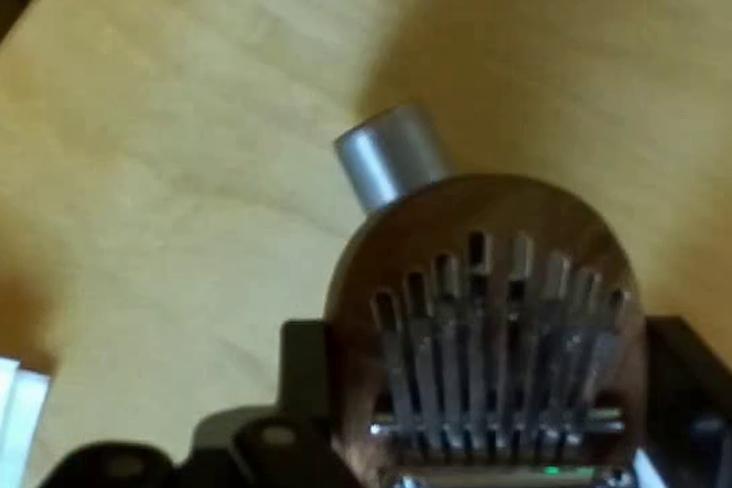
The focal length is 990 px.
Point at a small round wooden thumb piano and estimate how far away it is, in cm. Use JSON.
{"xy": [505, 284], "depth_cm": 15.2}
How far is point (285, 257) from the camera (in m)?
0.226
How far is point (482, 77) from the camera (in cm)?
24.1
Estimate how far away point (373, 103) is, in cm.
23.5
